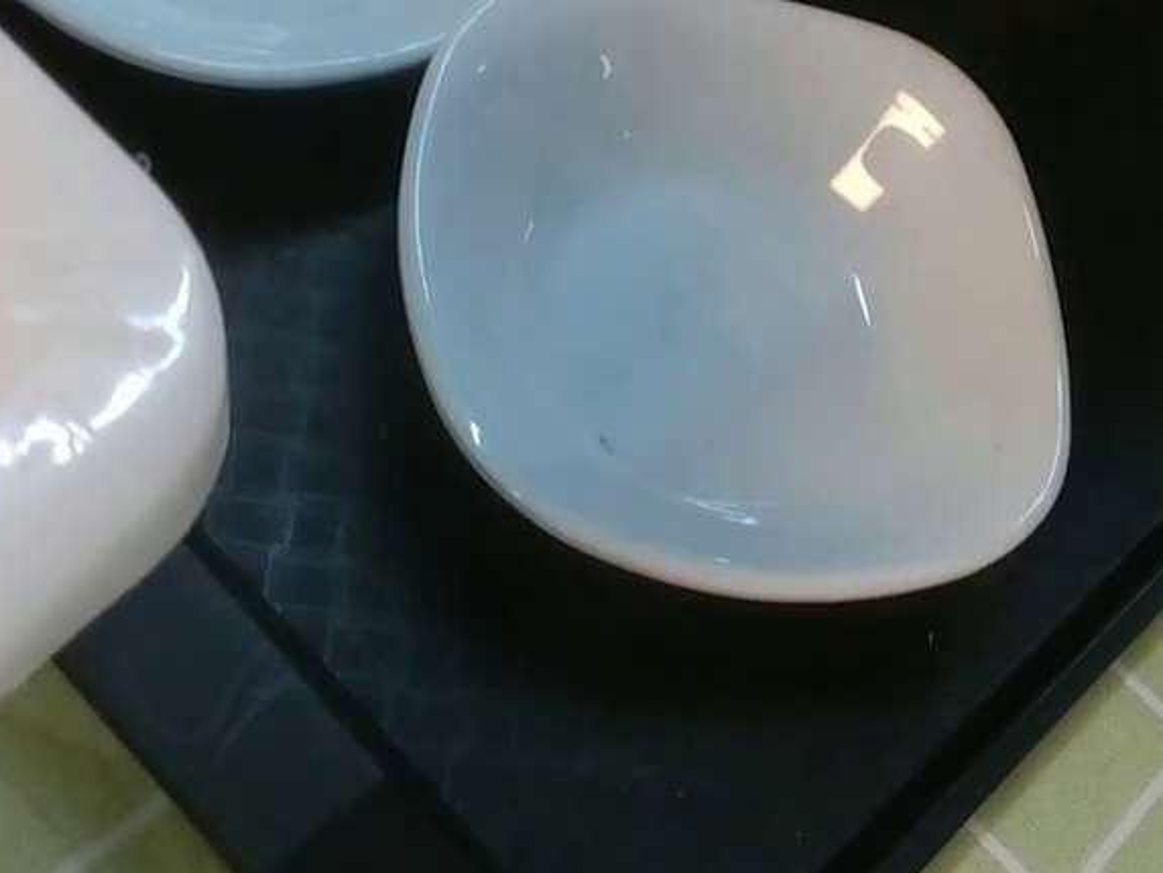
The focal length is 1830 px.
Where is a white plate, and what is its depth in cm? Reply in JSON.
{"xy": [737, 328], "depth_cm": 35.2}
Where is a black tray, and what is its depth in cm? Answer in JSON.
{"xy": [600, 780], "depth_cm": 30.8}
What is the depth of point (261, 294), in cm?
33.0
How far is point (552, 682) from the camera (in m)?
0.31
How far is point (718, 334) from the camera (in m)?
0.35
